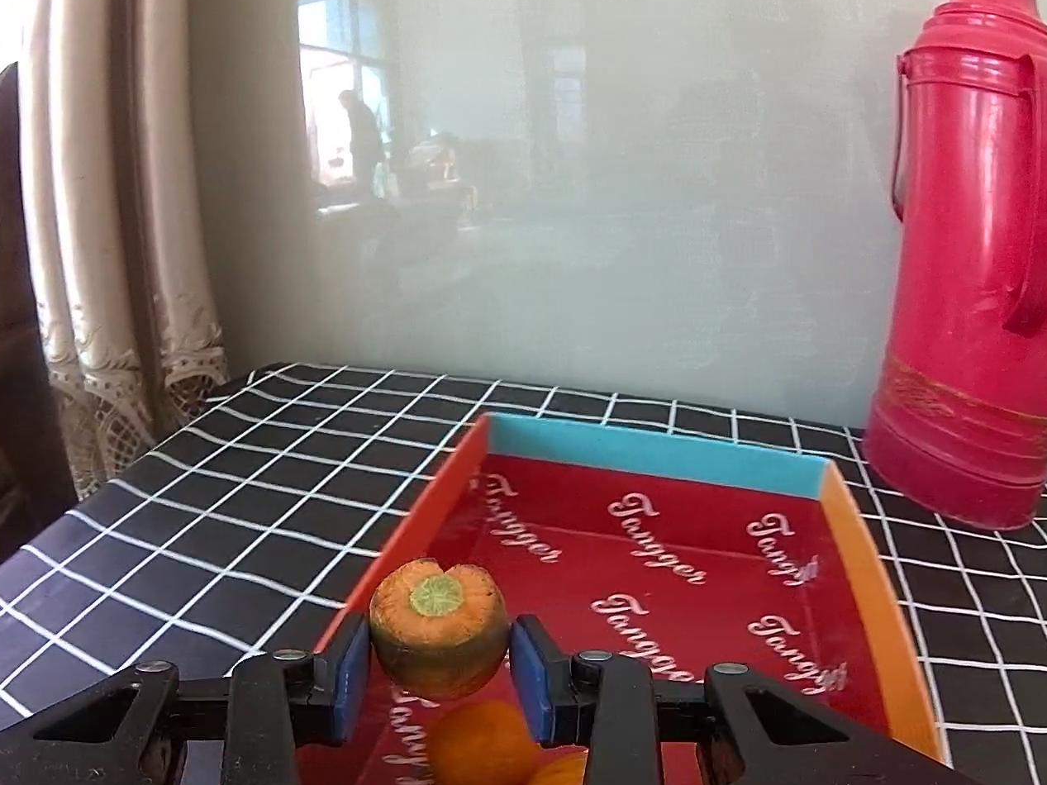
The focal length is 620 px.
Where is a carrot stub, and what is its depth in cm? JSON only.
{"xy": [440, 626], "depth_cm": 13.0}
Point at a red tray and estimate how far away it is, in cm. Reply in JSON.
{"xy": [865, 571], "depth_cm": 17.6}
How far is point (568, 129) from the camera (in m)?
0.398
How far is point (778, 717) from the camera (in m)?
0.080
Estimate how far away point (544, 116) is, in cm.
40.0
